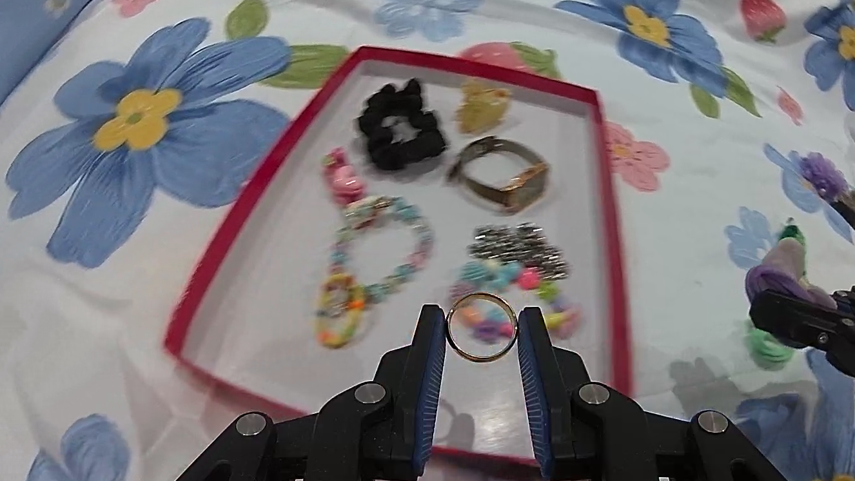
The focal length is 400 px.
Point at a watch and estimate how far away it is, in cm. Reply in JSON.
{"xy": [525, 187], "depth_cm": 24.3}
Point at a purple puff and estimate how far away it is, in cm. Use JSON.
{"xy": [819, 170], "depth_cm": 38.1}
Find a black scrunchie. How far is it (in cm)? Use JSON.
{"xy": [389, 155], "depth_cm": 24.9}
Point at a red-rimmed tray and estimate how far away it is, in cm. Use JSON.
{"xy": [242, 316], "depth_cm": 17.3}
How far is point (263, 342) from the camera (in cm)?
16.8
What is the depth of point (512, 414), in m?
0.171
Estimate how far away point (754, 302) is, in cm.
14.5
